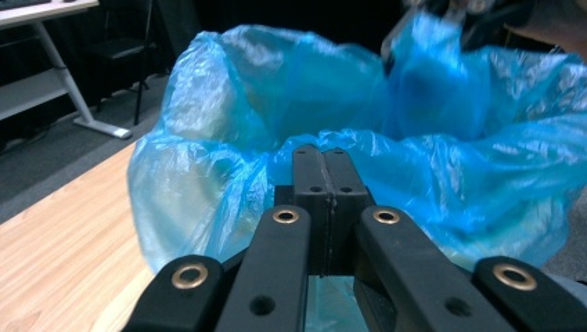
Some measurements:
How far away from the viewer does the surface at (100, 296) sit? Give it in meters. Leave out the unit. 0.322
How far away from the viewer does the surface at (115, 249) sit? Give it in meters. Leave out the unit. 0.372
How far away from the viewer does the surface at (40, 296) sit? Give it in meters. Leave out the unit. 0.326
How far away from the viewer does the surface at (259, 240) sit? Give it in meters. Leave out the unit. 0.066
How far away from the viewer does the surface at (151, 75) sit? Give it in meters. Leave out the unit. 2.423
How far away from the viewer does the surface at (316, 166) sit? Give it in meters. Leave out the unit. 0.099
